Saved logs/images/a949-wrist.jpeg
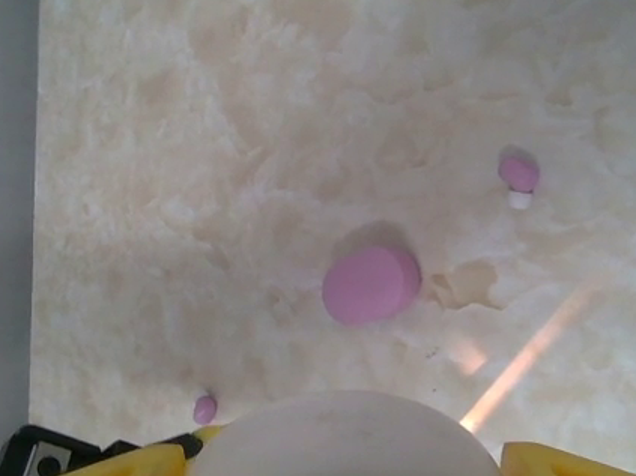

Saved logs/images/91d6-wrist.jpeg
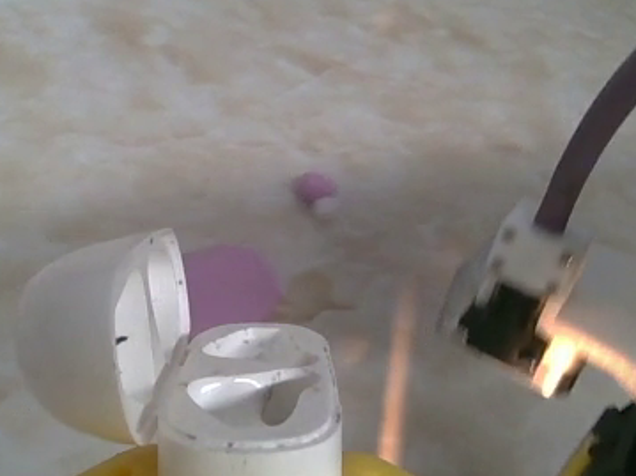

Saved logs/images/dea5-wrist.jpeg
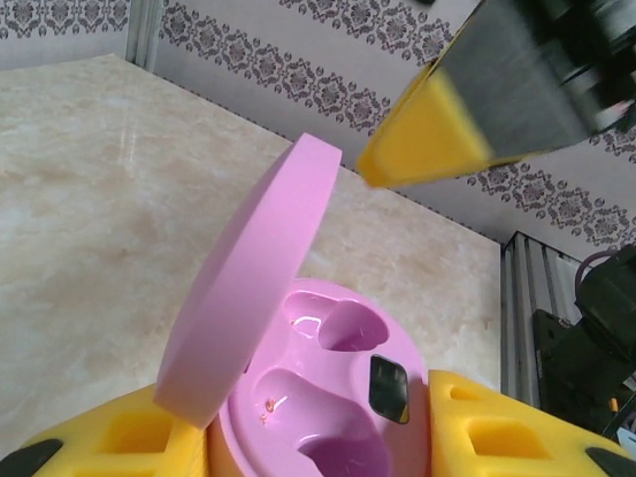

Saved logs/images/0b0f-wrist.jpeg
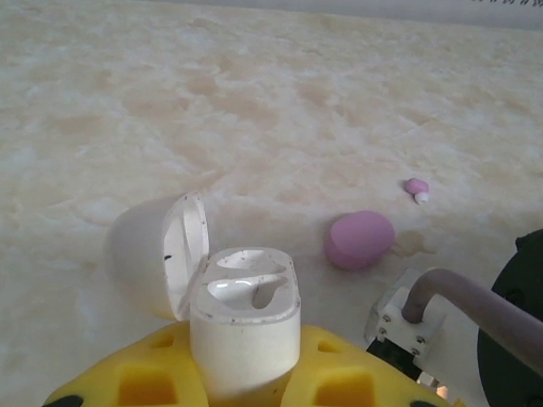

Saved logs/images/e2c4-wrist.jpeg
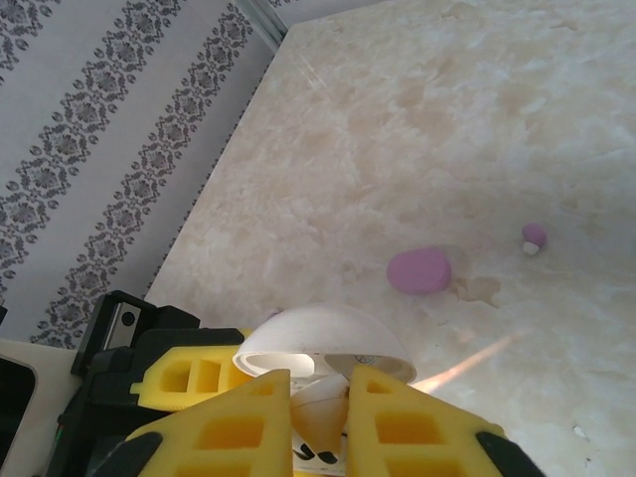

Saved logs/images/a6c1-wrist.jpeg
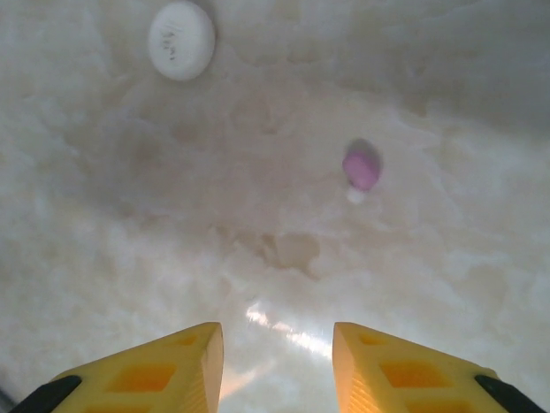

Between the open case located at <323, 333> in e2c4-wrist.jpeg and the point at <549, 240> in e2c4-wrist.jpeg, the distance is 318 mm.
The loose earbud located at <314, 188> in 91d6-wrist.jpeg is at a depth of 372 mm.
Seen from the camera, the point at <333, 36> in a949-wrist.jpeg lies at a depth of 394 mm.
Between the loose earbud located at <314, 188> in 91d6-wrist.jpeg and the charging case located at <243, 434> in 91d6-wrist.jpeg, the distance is 307 mm.
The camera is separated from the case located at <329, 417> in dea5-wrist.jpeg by 79 mm.
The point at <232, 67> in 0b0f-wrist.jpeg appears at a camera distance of 509 mm.
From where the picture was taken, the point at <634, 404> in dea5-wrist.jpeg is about 412 mm away.
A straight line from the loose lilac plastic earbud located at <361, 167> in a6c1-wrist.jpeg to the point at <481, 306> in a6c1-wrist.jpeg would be 92 mm long.
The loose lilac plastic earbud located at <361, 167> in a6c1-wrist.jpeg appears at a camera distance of 182 mm.
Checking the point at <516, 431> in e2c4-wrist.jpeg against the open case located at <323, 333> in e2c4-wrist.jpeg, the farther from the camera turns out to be the point at <516, 431> in e2c4-wrist.jpeg.
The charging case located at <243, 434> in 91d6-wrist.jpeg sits 69 mm from the camera.
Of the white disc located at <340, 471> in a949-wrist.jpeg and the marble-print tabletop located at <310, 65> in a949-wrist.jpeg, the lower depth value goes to the white disc.
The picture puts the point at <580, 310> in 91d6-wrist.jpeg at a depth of 180 mm.
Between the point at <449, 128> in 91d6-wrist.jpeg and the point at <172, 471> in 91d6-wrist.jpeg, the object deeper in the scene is the point at <449, 128> in 91d6-wrist.jpeg.
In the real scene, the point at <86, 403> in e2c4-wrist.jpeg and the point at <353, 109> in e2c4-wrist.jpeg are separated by 513 mm, point to point.
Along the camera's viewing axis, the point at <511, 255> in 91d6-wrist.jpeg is 185 mm out.
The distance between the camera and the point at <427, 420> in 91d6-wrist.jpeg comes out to 316 mm.
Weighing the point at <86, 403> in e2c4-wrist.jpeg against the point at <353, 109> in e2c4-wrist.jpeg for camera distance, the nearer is the point at <86, 403> in e2c4-wrist.jpeg.
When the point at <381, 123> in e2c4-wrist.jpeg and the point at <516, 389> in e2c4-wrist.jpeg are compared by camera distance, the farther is the point at <381, 123> in e2c4-wrist.jpeg.
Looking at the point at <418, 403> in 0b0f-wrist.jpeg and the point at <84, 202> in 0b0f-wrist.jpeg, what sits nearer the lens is the point at <418, 403> in 0b0f-wrist.jpeg.
